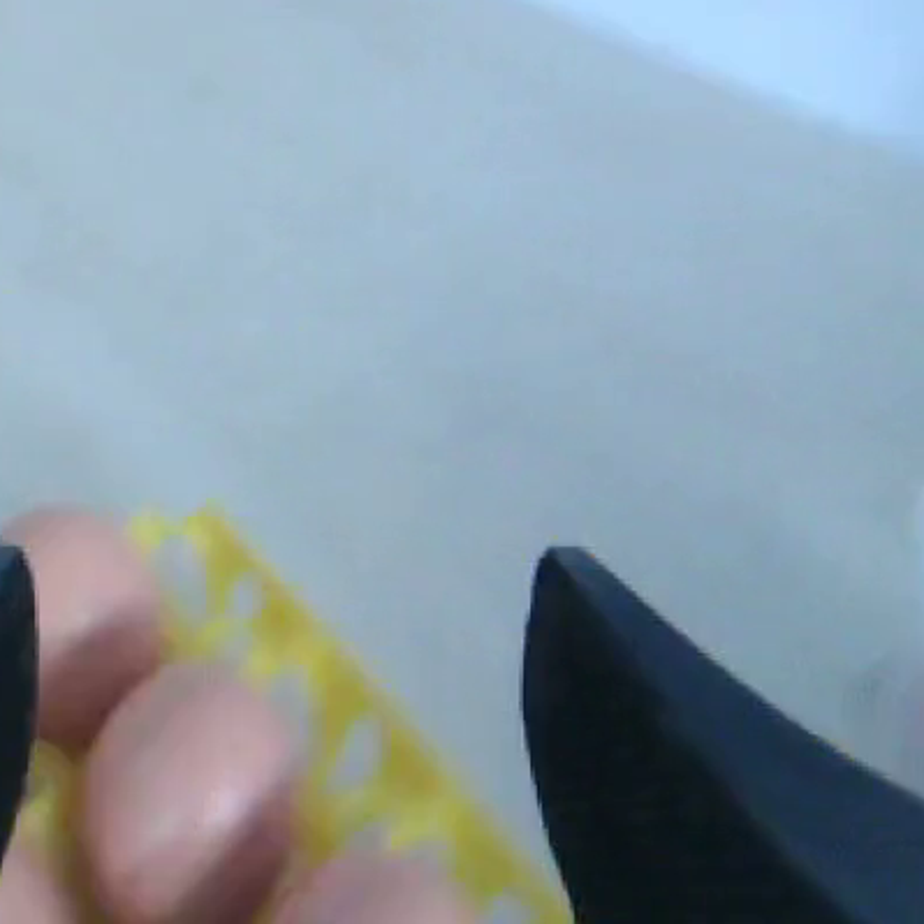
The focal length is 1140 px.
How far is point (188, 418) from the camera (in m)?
0.392
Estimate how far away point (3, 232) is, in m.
0.472
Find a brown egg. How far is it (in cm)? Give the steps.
Pixel: (193, 763)
Edges: (84, 793), (295, 793)
Span in the image = 295 − 84 = 211 px
Physical span ≈ 4.3 cm
Depth = focal length × physical span / span in the image = 1140 × 4.3 / 211 = 23.2 cm
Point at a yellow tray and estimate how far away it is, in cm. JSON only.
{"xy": [374, 779], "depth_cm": 26.9}
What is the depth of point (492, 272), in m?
0.470
